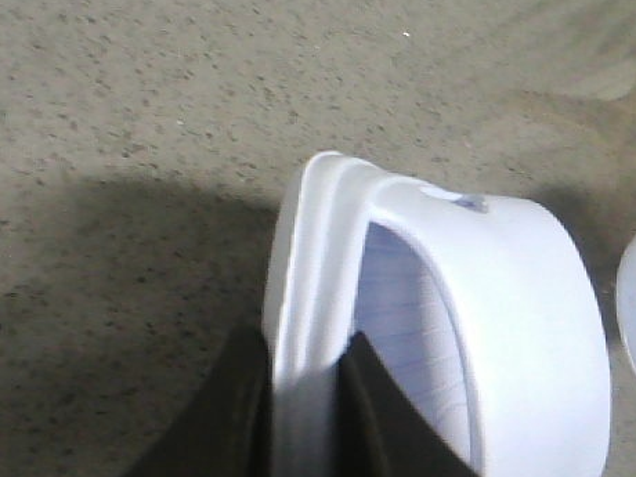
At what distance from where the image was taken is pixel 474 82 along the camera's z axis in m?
0.440

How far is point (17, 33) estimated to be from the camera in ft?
0.736

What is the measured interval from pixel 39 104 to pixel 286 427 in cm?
16.8

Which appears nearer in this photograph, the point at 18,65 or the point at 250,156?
the point at 18,65

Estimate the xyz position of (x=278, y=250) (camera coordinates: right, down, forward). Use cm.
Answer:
(-0.7, 0.2, 11.7)

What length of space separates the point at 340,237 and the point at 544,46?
0.488m

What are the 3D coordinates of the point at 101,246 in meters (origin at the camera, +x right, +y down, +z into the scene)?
(-0.071, 0.003, 0.223)

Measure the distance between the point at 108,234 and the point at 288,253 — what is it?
132 mm

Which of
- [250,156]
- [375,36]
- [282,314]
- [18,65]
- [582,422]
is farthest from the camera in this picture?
[375,36]

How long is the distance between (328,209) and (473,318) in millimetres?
44

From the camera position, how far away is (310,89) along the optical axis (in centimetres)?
32.2

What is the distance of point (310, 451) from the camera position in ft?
0.323

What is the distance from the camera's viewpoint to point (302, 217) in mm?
115

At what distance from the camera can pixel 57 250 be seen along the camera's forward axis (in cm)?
21.2

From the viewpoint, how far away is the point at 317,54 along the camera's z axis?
0.335 metres

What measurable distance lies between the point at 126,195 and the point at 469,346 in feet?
0.462

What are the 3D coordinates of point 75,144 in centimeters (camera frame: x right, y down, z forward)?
(-8.2, -3.2, 22.7)

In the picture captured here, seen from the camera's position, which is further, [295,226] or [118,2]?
[118,2]

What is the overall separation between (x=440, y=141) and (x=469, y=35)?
0.112 meters

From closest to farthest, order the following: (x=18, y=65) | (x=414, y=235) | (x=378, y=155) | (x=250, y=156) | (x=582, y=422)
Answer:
(x=414, y=235) < (x=582, y=422) < (x=18, y=65) < (x=250, y=156) < (x=378, y=155)

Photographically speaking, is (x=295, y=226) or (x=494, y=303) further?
(x=494, y=303)

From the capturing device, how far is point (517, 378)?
0.146 meters

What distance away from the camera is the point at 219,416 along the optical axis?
8.5cm
